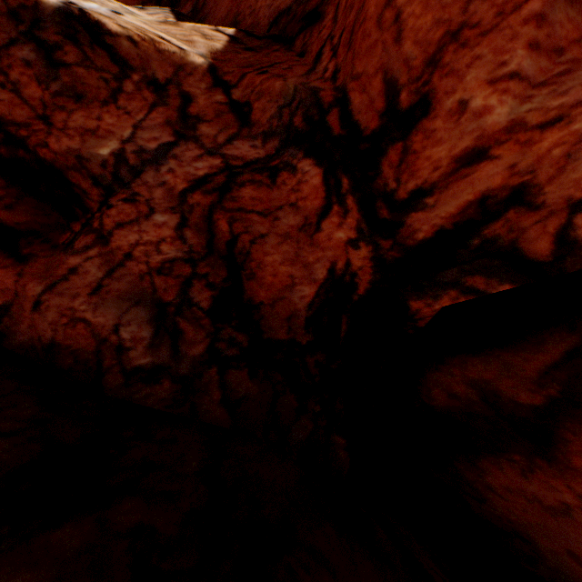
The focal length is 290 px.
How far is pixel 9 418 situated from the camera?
3.44m

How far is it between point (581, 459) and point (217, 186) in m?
7.57

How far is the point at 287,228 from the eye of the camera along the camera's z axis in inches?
194

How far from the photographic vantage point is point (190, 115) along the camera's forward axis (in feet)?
16.5

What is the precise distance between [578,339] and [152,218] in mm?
7112

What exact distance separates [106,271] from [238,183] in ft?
8.38

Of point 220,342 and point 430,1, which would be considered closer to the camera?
point 430,1

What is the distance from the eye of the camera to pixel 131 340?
4516 mm

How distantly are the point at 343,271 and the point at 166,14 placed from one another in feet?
34.4

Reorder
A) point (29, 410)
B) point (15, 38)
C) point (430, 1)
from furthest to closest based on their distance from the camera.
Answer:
1. point (15, 38)
2. point (29, 410)
3. point (430, 1)

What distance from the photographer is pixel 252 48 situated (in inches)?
228

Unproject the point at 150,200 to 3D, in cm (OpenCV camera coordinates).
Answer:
(-229, -148, 475)

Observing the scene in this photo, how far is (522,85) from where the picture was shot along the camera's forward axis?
315 cm

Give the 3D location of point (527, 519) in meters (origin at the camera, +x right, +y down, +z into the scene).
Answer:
(4.51, 4.36, 5.54)

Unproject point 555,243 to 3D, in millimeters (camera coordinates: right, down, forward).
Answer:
(3335, -603, 3674)

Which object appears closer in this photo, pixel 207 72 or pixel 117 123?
pixel 117 123

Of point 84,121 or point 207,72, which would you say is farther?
point 207,72

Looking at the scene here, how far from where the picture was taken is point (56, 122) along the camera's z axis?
462cm

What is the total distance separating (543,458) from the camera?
205 inches

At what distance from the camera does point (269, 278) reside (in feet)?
16.1

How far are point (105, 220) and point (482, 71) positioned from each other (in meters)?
5.45

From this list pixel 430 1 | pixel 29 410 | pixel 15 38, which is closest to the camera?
pixel 430 1

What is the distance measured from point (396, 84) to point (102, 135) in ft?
14.9
